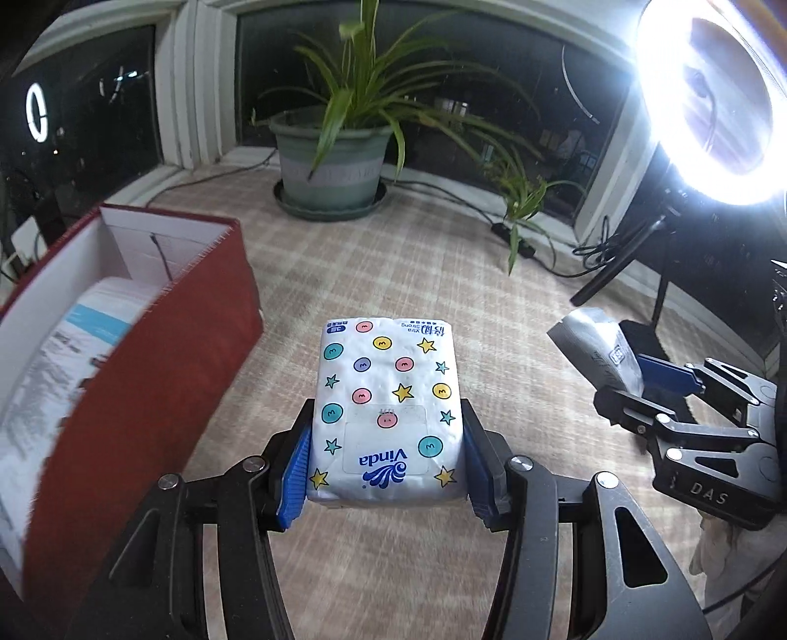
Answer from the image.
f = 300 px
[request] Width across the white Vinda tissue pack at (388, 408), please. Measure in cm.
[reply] approximately 5.1cm
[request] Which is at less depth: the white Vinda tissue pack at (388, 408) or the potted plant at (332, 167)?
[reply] the white Vinda tissue pack
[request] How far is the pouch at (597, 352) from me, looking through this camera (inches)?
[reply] approximately 5.5in
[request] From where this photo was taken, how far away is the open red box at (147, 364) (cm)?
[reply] approximately 10.7cm
